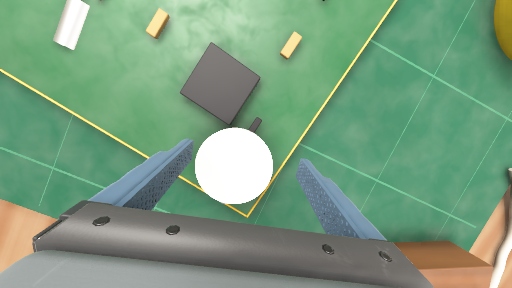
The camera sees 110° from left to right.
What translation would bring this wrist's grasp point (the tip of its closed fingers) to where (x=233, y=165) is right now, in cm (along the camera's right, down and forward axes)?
(-1.8, 1.1, 2.7)

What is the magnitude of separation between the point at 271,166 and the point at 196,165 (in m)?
0.10

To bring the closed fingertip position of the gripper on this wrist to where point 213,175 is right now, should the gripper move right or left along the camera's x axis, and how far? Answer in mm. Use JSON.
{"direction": "left", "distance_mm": 44}

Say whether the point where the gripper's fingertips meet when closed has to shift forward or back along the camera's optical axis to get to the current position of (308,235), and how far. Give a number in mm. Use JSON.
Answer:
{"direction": "back", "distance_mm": 132}

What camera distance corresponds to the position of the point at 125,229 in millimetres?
61

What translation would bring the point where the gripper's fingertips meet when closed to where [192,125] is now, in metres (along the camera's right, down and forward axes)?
(-0.081, -0.044, 0.054)

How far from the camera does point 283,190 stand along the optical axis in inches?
11.56

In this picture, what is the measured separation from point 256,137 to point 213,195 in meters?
0.09

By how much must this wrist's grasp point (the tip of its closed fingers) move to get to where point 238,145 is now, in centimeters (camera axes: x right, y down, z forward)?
(-1.2, -1.5, 2.4)

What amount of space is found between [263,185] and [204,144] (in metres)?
0.09

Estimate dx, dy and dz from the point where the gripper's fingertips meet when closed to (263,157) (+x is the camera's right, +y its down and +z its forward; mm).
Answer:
(20, 0, 28)

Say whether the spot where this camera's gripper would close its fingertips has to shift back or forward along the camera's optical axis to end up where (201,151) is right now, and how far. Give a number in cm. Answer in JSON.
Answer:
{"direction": "forward", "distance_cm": 2.2}

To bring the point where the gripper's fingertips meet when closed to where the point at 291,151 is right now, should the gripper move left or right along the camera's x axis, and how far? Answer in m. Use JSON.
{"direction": "right", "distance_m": 0.064}

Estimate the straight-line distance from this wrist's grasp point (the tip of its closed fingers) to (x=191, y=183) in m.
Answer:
0.11

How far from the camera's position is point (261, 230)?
0.07m

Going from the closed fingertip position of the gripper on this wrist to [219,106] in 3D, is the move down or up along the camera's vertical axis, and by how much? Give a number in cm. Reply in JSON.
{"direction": "up", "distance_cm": 6.8}

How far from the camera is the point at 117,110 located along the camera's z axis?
25.2cm

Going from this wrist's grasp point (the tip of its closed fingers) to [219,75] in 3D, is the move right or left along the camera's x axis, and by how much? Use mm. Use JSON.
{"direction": "left", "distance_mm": 39}

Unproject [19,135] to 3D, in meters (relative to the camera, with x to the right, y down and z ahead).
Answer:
(-0.336, -0.012, 0.258)

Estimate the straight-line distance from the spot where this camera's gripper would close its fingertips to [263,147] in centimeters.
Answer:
3.5
